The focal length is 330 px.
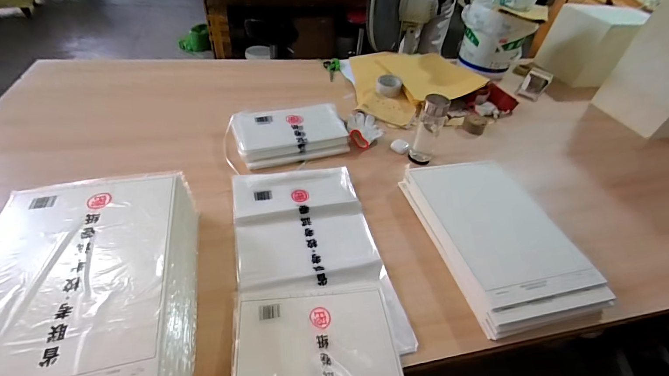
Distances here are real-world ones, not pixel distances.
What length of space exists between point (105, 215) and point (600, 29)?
162.3 centimetres

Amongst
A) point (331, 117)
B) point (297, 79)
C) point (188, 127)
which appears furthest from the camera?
point (297, 79)

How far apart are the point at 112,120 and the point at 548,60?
1687 mm

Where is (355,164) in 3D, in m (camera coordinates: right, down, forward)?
(0.057, -0.064, 0.872)

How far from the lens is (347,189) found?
2.651 ft

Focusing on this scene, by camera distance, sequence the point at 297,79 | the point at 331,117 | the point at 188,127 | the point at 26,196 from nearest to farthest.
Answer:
the point at 26,196, the point at 331,117, the point at 188,127, the point at 297,79

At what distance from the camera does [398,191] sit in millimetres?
818

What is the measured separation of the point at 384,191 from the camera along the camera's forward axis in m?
0.813

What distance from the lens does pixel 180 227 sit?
1.918 ft

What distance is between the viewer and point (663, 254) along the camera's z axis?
3.040 feet

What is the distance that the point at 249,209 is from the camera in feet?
2.414

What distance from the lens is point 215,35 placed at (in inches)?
97.75

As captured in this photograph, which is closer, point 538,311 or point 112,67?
point 538,311

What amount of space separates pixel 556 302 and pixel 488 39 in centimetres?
99.7

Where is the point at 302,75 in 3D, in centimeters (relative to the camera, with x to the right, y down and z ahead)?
(-12.4, -43.5, 125.9)

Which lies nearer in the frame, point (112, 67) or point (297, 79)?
point (112, 67)

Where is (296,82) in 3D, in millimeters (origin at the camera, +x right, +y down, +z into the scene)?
(-143, -398, 1229)

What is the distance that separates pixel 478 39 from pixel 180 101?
1110 mm

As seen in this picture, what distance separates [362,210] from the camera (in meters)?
0.766

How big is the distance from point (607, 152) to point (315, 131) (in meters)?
0.960

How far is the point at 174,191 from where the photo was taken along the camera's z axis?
0.599 meters

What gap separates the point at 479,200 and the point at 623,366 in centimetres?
108.1
